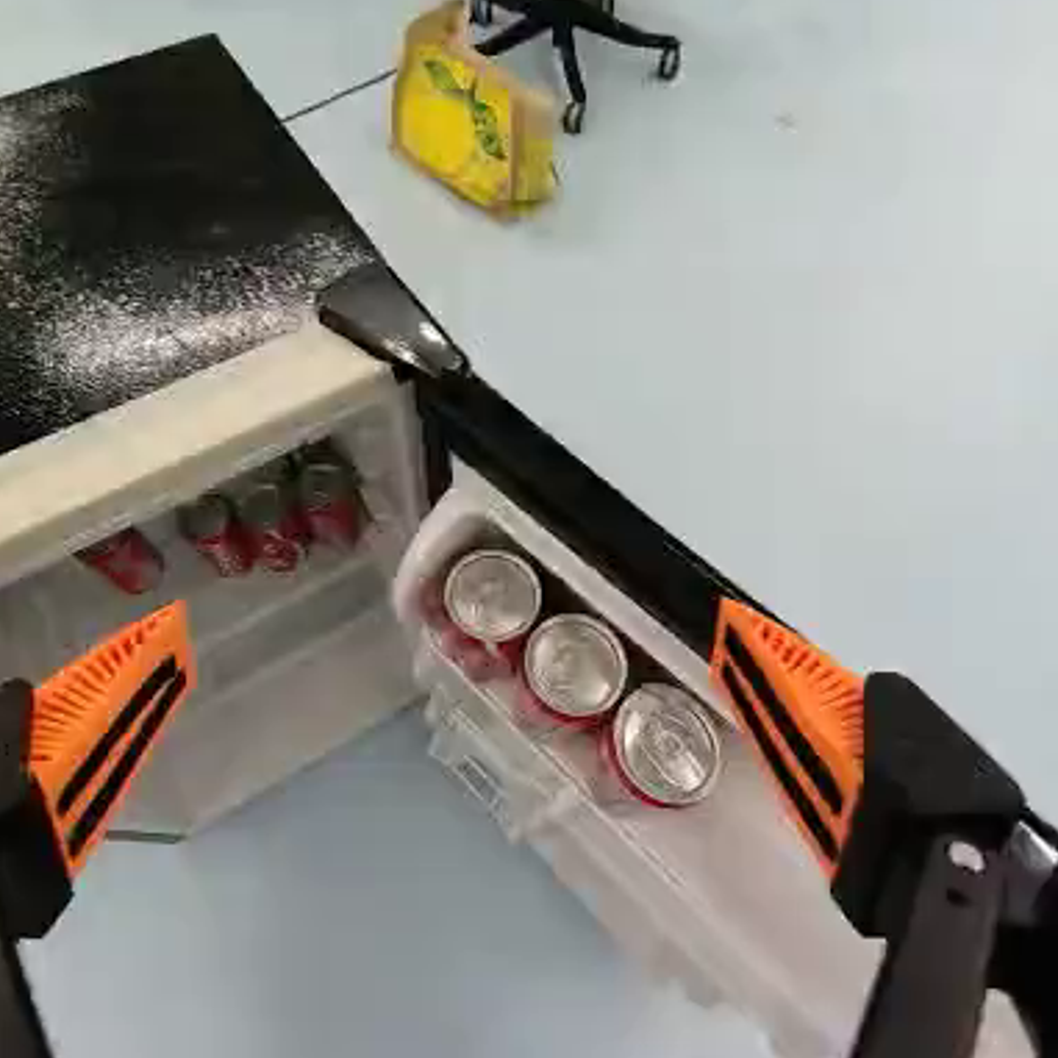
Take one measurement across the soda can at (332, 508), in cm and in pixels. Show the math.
Actual span ~ 9.7 cm
Edges: (320, 458), (342, 547)
Span in pixels = sqrt((342 - 320)**2 + (547 - 458)**2) = 92 px
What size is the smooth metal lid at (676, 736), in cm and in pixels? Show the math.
Actual span ~ 5.0 cm
Edges: (631, 781), (704, 709)
Span in pixels = sqrt((704 - 631)**2 + (781 - 709)**2) = 103 px
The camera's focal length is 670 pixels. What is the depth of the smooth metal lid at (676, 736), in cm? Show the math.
Depth = focal length * actual span / span in pixels = 670 * 5.0 / 103 = 32.5 cm
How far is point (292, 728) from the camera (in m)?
0.964
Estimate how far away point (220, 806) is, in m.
0.931
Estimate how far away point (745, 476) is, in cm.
123.4
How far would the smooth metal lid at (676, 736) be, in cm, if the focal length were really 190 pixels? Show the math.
Depth = focal length * actual span / span in pixels = 190 * 5.0 / 103 = 9.2 cm
